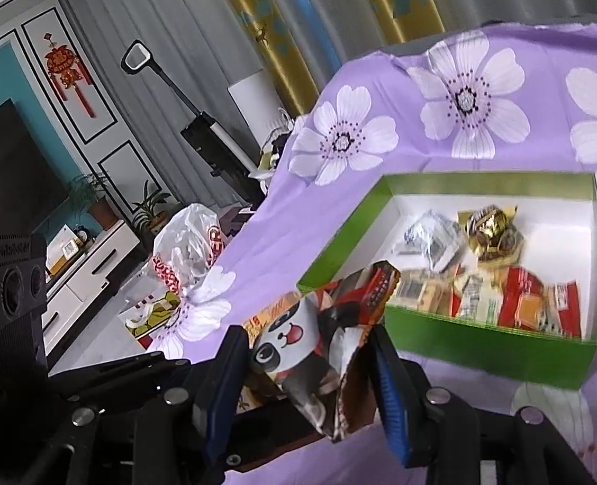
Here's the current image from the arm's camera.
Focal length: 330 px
Q: Is a plastic bag in the frame? Answer yes or no.
A: yes
Q: Is the spot at 386,123 nearer the camera than the spot at 492,32, or is it the reverse?
A: spot at 492,32
